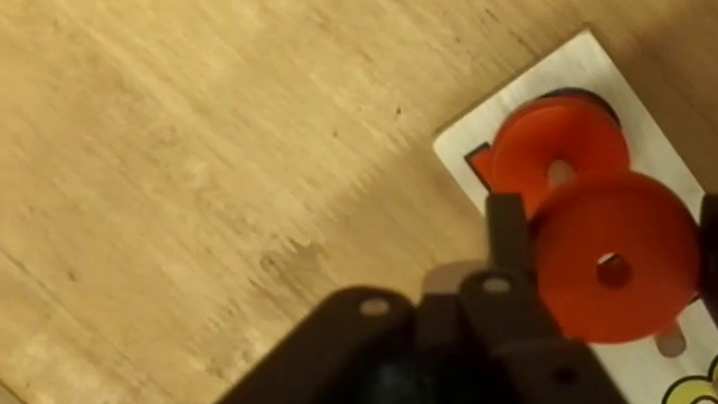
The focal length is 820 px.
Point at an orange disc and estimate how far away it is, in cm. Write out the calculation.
Location: (611, 226)
Opposite edges: (607, 173), (629, 340)
Size in pixels = √((629 - 607)² + (340 - 173)²) = 168 px
Actual size ≈ 3.3 cm
Depth = focal length · actual size / size in pixels = 820 · 3.3 / 168 = 16.1 cm
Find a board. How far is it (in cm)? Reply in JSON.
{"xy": [685, 388], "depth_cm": 24.8}
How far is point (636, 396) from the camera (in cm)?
25.1
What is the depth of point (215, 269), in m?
0.252
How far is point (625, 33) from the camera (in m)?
0.226
